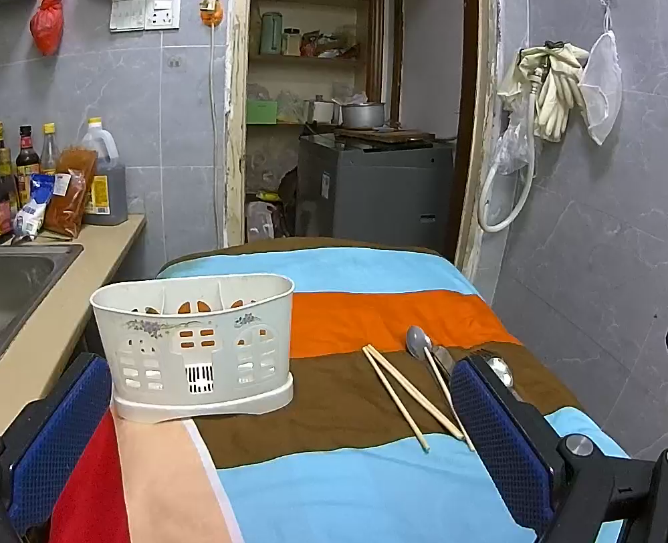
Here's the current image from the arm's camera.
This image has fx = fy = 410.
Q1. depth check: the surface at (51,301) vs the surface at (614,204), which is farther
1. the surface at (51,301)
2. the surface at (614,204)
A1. 2.

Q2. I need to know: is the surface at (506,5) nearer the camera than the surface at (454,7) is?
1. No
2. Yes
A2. 2.

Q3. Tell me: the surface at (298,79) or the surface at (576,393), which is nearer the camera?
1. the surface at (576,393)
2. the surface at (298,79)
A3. 1.

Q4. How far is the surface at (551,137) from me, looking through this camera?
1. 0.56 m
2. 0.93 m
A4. 2.

